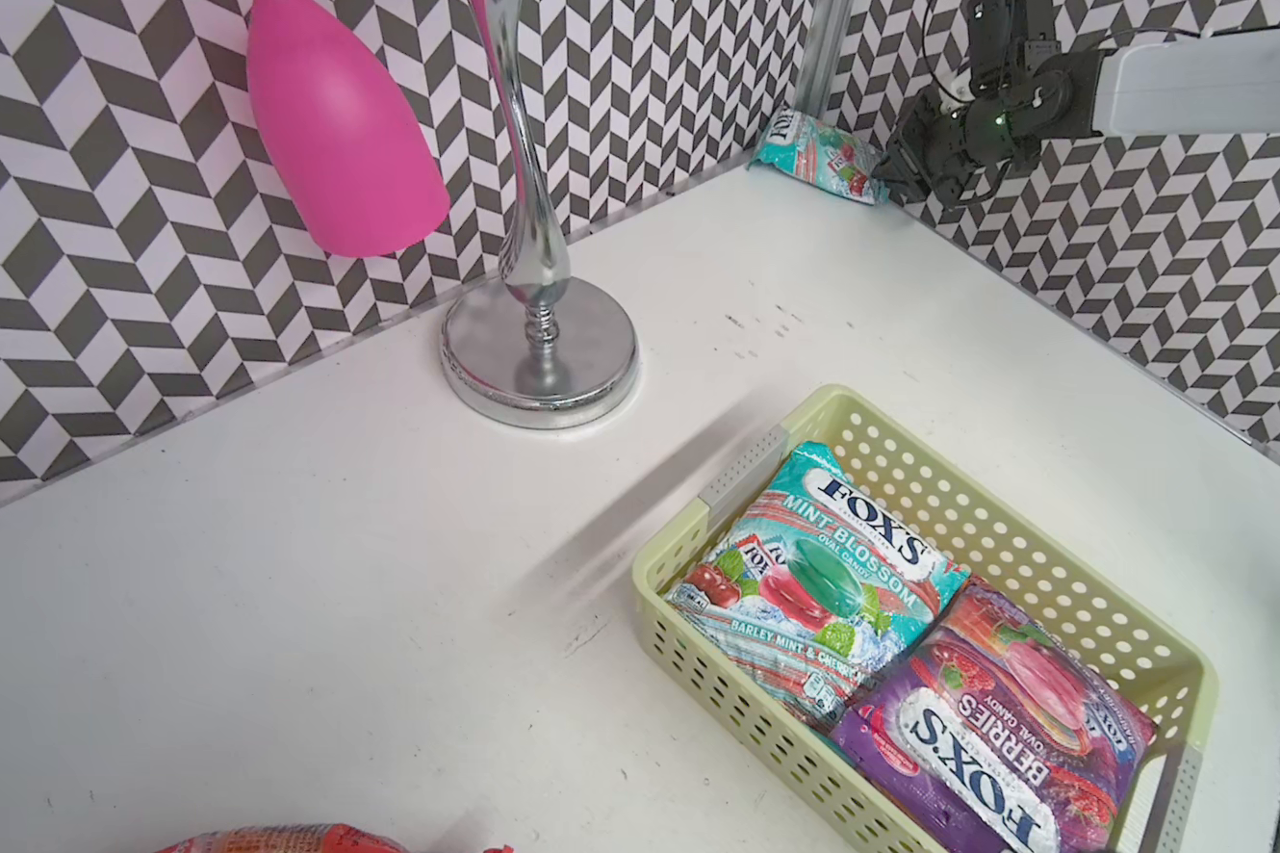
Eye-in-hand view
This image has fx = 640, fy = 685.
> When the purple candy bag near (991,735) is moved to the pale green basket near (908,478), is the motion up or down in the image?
up
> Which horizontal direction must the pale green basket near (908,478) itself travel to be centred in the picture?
left
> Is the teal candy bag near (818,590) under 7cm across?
no
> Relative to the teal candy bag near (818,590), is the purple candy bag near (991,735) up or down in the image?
down
